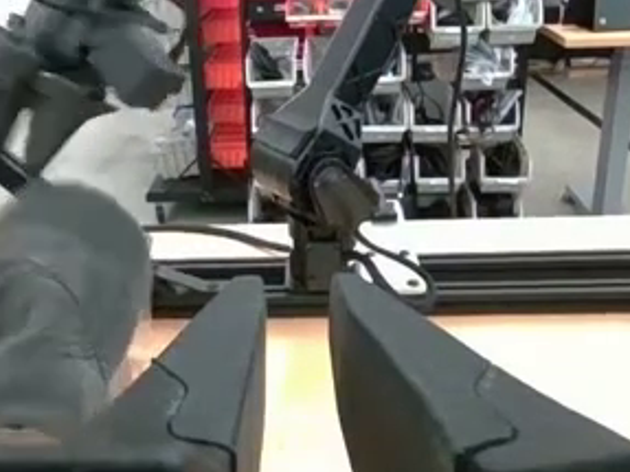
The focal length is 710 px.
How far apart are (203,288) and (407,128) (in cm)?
164.3

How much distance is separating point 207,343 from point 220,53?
249.0 centimetres

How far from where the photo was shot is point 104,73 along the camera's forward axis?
1.362ft

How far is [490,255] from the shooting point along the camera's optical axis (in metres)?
0.647

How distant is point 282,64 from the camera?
2.268m

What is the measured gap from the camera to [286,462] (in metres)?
0.446

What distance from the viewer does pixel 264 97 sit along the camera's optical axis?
2.334 meters

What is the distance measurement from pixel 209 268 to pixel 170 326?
72 millimetres

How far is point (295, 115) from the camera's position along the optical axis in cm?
54.5

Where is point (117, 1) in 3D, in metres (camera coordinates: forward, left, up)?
(0.409, 0.122, 0.145)

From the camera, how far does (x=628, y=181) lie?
298.1cm

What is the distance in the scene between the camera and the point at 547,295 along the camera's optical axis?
594 millimetres

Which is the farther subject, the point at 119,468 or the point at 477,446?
the point at 477,446

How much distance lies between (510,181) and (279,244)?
172.1 centimetres

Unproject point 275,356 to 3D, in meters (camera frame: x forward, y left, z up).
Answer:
(0.546, 0.033, -0.092)

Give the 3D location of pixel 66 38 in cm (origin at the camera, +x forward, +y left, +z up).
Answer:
(40.3, 15.1, 12.0)

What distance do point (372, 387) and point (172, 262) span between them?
1.892ft

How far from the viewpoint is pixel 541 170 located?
10.303ft

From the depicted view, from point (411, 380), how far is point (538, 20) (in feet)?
7.219
